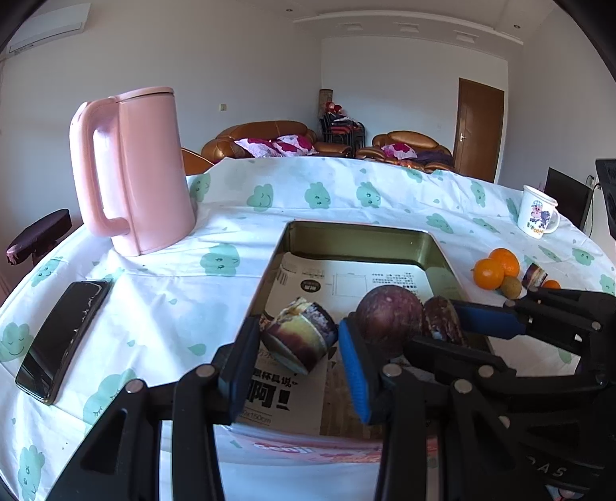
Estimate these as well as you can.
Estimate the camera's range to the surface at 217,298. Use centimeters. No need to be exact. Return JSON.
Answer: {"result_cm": 20}
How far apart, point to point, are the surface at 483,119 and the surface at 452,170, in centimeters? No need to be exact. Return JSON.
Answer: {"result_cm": 145}
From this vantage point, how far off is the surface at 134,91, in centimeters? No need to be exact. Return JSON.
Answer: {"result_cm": 18}
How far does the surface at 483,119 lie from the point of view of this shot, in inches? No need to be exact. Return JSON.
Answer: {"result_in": 115}
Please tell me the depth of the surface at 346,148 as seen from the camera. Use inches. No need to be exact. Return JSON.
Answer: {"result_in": 136}
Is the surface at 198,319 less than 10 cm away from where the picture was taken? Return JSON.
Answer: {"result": false}
